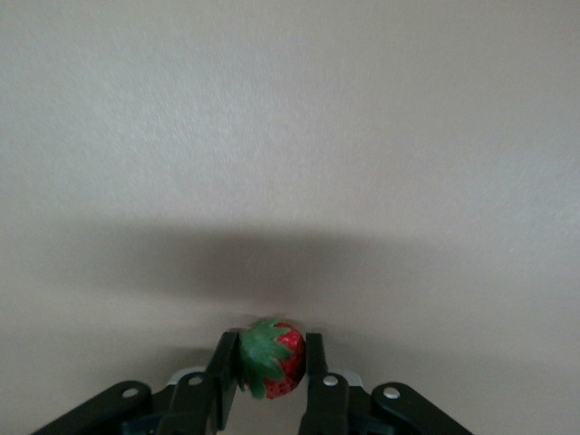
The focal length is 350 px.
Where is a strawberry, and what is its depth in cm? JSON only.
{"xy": [273, 348], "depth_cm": 13.7}
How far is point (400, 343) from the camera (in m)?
0.175
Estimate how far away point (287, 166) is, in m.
0.160
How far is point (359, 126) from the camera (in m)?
0.163
